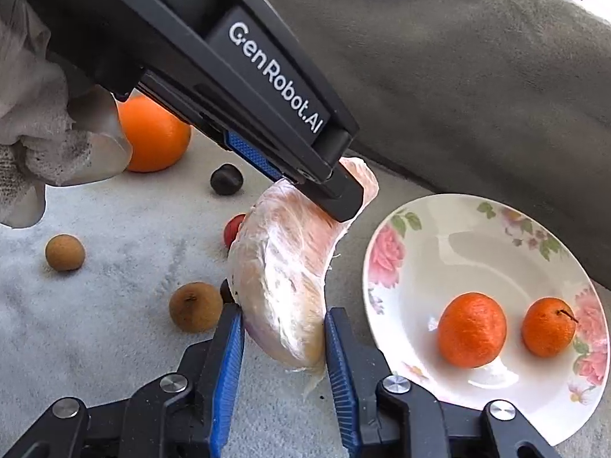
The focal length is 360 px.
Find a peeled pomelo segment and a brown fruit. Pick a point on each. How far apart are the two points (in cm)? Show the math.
Peeled pomelo segment: at (282, 250), depth ≈ 12.1 cm
Brown fruit: at (195, 308), depth ≈ 17.2 cm
Difference in the image plane ≈ 5.4 cm
Depth difference = 17.2 - 12.1 = 5.1 cm
Straight-line distance = √(difference in the image plane² + depth difference²) = √(5.4² + 5.1²) = 7.4 cm
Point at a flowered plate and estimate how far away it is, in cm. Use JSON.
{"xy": [440, 248], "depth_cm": 22.3}
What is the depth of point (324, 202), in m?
0.133
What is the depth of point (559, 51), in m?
0.156
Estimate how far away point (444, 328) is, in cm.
16.8
